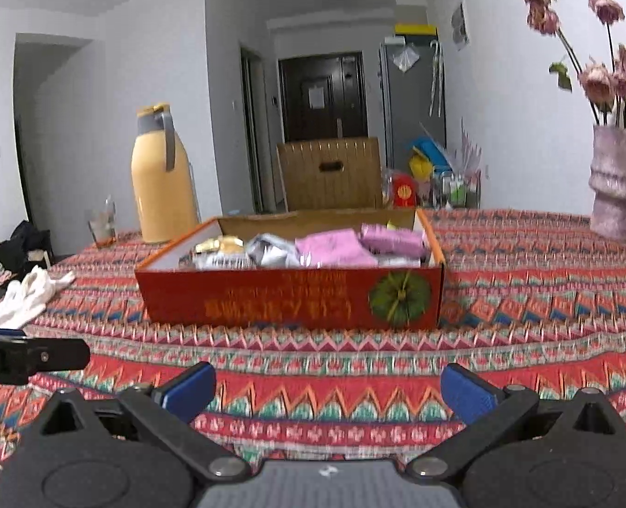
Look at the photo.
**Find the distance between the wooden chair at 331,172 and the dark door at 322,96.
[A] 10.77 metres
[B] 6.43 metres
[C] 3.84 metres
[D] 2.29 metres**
[C]

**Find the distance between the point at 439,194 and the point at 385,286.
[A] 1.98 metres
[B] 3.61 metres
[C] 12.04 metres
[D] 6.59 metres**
[A]

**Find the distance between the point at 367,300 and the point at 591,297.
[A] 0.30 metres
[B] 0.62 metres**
[A]

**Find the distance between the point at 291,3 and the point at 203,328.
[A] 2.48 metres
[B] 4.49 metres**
[B]

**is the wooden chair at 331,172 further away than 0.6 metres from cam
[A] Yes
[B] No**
[A]

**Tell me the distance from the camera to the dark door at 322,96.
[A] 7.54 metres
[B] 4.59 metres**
[B]

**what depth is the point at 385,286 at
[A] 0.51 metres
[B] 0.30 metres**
[B]

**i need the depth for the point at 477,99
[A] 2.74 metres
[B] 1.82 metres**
[B]

